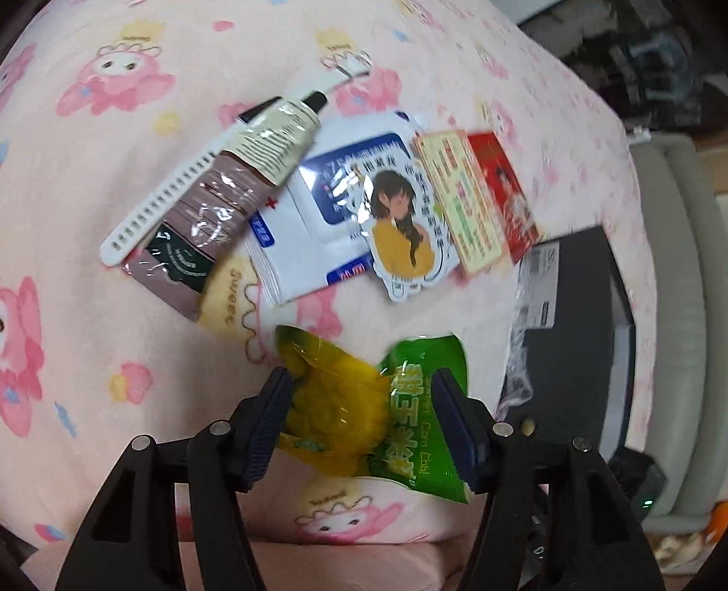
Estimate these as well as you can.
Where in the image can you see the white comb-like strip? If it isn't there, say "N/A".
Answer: (146, 214)
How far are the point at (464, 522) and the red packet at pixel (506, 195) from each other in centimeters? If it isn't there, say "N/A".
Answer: 36.0 cm
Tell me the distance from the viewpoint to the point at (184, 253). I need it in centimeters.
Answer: 12.4 cm from the camera.
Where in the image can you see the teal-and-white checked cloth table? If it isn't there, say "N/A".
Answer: N/A
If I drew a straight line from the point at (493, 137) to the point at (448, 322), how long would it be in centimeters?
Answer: About 23.2 cm apart.
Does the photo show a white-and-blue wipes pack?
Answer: Yes.
